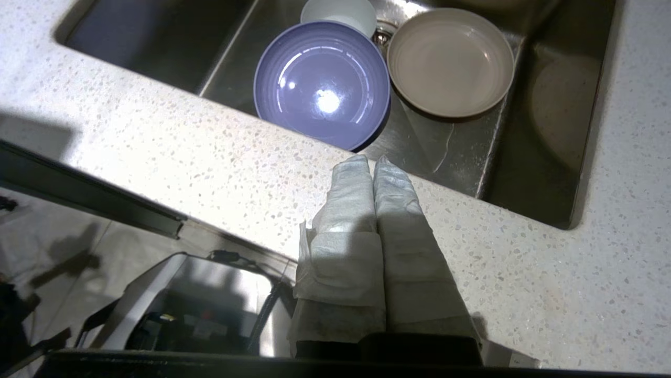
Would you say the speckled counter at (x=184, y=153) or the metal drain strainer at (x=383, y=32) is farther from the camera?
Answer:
the metal drain strainer
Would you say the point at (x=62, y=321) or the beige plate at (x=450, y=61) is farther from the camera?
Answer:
the point at (x=62, y=321)
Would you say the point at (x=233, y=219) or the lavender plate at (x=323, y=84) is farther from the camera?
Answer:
the lavender plate at (x=323, y=84)
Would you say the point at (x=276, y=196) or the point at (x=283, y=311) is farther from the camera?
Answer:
the point at (x=283, y=311)
